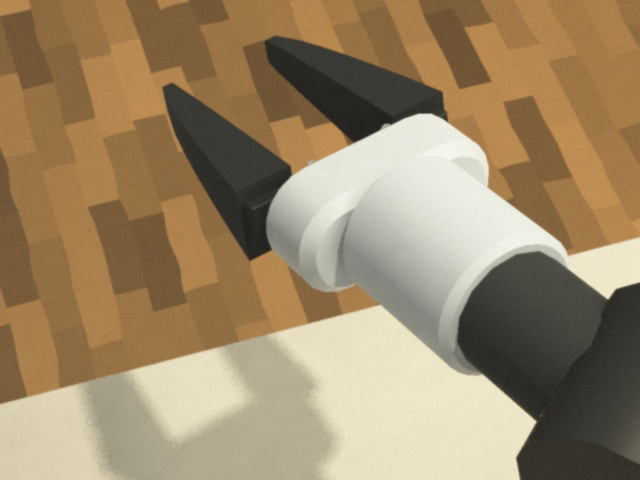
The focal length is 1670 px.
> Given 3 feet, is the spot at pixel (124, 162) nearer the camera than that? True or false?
False
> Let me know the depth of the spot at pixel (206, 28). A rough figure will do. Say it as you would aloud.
Six feet
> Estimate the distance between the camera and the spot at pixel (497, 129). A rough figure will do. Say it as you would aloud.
Six feet
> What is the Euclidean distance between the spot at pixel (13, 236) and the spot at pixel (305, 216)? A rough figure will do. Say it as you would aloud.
Four feet
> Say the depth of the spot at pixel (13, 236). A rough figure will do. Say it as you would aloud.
Six feet
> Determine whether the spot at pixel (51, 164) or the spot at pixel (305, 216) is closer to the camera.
The spot at pixel (305, 216)
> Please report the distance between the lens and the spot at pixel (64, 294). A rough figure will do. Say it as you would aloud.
Six feet
